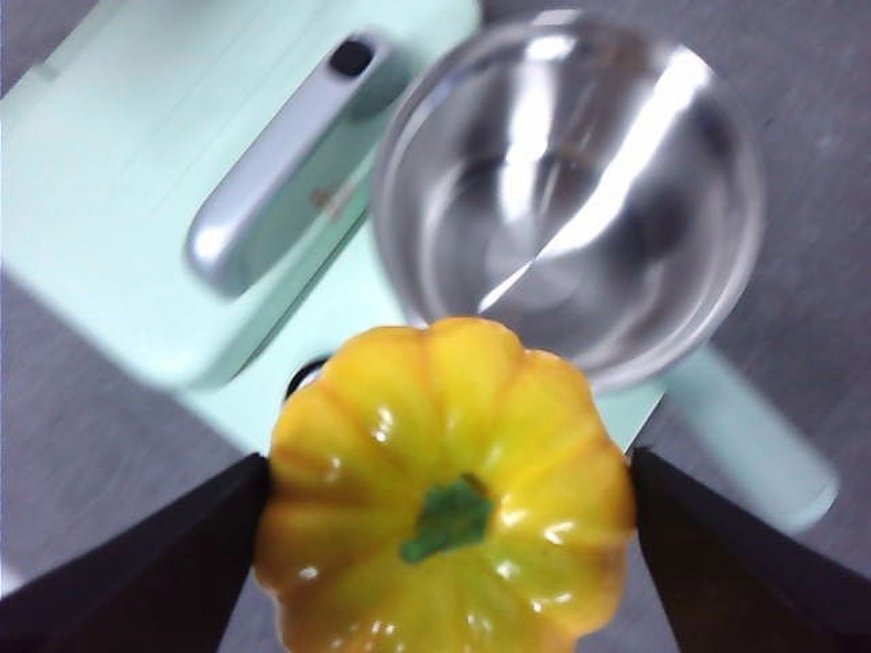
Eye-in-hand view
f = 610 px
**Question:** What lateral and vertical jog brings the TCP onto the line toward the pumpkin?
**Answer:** The in-plane displacement between the gripper axis and the pumpkin amounts to 1 millimeter left and 13 millimeters up.

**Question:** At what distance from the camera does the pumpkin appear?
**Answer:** Measured from the camera, the pumpkin is 103 millimeters away.

